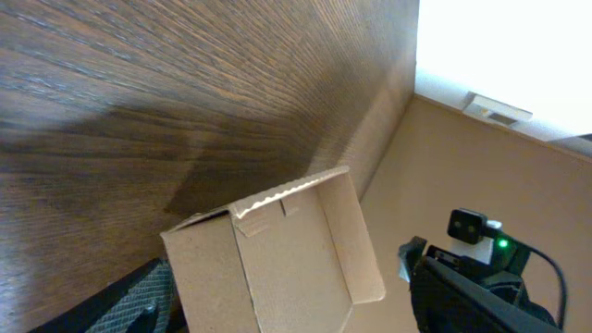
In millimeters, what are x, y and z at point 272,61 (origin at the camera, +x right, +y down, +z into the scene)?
(-13, -56, 160)

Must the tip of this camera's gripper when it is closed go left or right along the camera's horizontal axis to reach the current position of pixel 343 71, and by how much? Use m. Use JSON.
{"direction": "right", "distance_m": 0.042}

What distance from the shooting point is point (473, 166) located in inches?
34.72

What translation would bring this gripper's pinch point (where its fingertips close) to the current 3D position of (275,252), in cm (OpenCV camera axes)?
(-1.4, 2.4, 11.0)

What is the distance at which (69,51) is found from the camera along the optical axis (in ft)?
0.253

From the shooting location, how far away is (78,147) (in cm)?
9.0

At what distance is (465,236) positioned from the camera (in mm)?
430

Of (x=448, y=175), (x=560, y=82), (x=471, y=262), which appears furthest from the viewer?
(x=448, y=175)

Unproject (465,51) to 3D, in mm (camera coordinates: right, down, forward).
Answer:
(276, -189, 486)

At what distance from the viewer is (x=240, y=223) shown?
178mm

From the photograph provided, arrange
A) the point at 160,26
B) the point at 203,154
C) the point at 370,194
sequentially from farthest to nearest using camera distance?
the point at 370,194 → the point at 203,154 → the point at 160,26

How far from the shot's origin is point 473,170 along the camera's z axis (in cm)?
88.2

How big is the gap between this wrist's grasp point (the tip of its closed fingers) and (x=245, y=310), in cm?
3.5

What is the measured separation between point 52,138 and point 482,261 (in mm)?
476

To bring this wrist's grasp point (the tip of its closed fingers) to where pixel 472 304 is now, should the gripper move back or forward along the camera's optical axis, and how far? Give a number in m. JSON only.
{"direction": "back", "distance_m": 0.031}

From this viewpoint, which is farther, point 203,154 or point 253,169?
point 253,169

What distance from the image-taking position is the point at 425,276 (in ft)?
0.283

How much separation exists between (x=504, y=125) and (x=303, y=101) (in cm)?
75.1

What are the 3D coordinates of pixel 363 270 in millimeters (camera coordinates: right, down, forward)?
(66, 102, 296)

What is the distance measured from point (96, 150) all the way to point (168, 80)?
0.111ft

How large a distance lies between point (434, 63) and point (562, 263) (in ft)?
2.221

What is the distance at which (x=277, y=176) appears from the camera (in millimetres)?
239

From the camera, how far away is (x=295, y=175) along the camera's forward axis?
0.905 feet

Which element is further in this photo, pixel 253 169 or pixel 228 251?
pixel 253 169

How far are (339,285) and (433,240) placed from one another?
29.31 inches

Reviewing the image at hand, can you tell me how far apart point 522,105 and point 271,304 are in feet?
2.230

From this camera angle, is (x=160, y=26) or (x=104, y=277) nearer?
(x=160, y=26)
